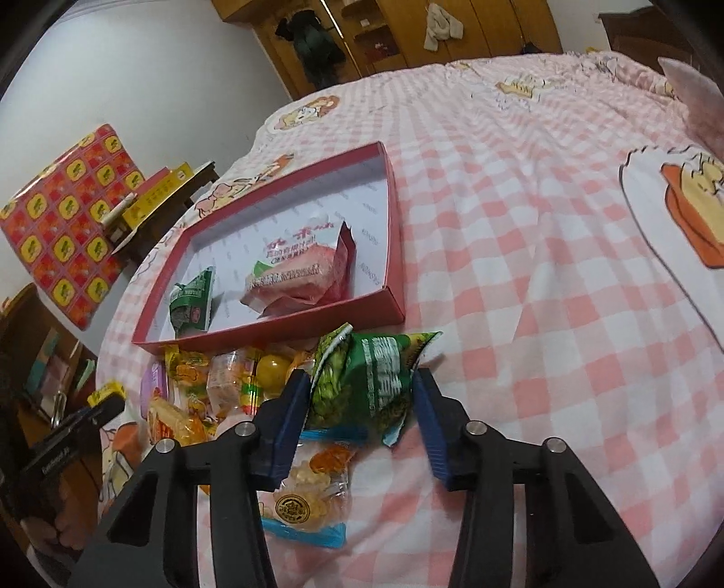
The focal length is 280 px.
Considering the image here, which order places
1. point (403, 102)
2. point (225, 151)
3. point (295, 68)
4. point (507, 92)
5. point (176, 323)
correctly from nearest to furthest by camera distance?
point (176, 323), point (507, 92), point (403, 102), point (225, 151), point (295, 68)

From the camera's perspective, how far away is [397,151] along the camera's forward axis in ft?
0.879

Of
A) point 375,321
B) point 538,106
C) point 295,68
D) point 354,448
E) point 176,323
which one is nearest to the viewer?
point 354,448

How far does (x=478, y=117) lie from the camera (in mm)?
304

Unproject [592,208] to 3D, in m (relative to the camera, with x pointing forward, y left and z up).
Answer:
(0.129, -0.151, 0.063)

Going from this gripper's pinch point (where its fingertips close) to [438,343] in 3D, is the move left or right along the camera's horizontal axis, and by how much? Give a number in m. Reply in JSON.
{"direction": "right", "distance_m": 0.037}

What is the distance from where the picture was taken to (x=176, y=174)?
1.062 meters

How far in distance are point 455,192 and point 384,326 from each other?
0.122 meters

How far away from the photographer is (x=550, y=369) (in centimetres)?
9.6

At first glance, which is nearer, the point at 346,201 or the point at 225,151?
the point at 346,201

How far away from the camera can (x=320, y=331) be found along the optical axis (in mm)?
159

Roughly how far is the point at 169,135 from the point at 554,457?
215.4 cm

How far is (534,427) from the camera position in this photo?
0.287 feet

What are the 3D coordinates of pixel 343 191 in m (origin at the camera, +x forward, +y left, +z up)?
(0.251, 0.019, 0.107)

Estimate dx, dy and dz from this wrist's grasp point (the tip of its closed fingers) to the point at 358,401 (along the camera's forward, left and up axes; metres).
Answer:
(-0.023, 0.003, -0.002)

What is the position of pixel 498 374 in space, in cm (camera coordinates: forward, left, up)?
(11.6, -6.3, -3.3)

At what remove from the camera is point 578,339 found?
9.6cm

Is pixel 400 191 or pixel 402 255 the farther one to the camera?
pixel 400 191

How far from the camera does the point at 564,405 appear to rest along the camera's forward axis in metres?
0.086

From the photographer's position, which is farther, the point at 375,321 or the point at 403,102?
the point at 403,102

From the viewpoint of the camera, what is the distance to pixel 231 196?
456 millimetres

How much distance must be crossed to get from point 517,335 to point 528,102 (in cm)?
50.2

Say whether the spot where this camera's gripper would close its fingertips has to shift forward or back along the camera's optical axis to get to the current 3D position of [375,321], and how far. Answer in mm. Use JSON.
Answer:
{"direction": "forward", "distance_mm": 21}

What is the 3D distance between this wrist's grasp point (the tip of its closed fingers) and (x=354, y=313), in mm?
35

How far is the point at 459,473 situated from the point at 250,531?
0.051 m

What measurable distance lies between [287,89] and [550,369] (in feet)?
12.267
